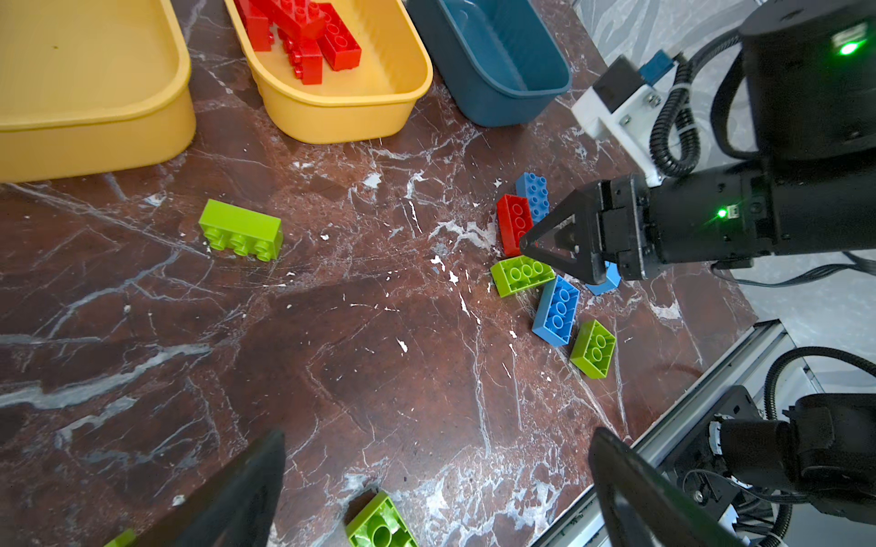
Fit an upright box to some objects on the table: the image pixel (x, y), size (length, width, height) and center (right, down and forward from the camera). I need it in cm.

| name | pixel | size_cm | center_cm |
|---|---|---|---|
| green toy brick | [224, 225] | [5.0, 2.5, 3.2] | [-14.7, -2.6, 23.4] |
| green toy brick | [592, 351] | [5.2, 4.0, 2.4] | [16.4, 7.7, 33.4] |

